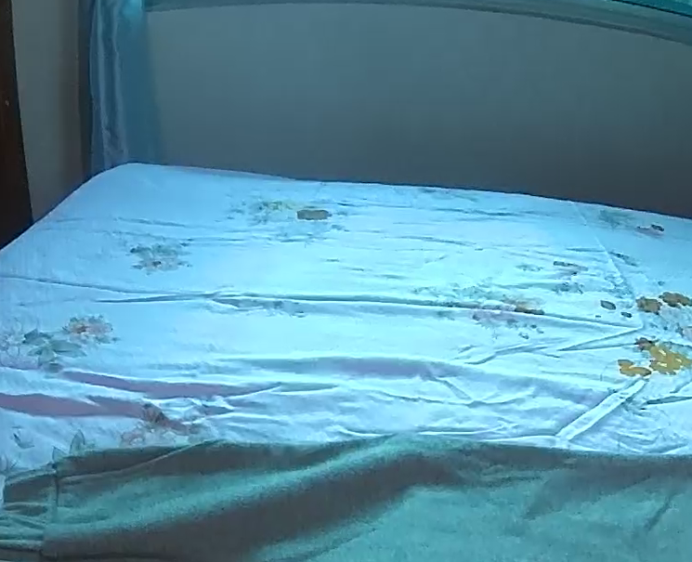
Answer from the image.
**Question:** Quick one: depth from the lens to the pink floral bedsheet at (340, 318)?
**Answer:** It's 81.9 cm away.

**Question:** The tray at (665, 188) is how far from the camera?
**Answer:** I can't see the tray here.

